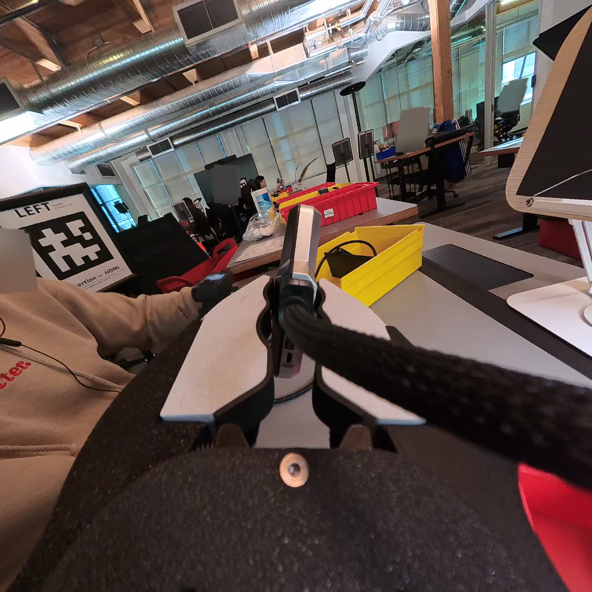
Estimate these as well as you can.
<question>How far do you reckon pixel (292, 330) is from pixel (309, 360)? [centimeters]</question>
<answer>37.6 centimeters</answer>
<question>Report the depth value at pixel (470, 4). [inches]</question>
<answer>162.5 inches</answer>
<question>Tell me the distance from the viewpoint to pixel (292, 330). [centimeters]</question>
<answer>8.0 centimeters</answer>
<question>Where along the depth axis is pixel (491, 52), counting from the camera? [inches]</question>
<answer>158.1 inches</answer>
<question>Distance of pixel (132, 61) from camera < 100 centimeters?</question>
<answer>no</answer>
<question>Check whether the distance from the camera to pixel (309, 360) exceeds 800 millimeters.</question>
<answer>no</answer>
